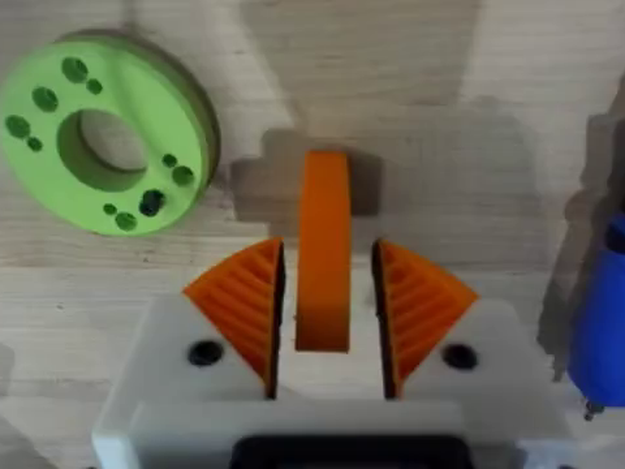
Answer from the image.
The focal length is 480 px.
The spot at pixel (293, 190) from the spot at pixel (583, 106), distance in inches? 5.3
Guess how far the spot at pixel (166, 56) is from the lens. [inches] 7.9
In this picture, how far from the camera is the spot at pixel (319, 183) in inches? 8.2
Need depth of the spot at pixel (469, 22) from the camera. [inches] 7.5
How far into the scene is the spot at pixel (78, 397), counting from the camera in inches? 12.8
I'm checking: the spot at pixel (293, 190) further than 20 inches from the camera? no
